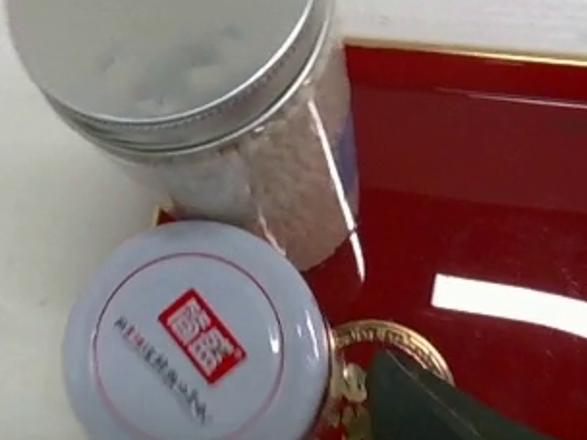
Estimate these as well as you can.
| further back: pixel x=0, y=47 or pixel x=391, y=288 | pixel x=0, y=47 |
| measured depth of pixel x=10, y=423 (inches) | 10.5 |
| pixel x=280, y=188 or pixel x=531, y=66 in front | pixel x=280, y=188 |
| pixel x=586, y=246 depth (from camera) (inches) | 10.3 |
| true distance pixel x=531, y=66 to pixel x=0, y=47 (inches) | 8.0 |
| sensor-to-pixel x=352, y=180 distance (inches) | 9.4 |
